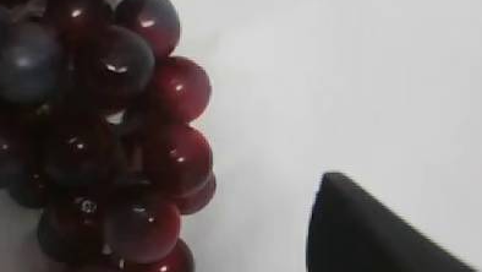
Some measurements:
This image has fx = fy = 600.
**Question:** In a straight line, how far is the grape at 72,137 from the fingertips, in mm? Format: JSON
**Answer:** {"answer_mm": 25}

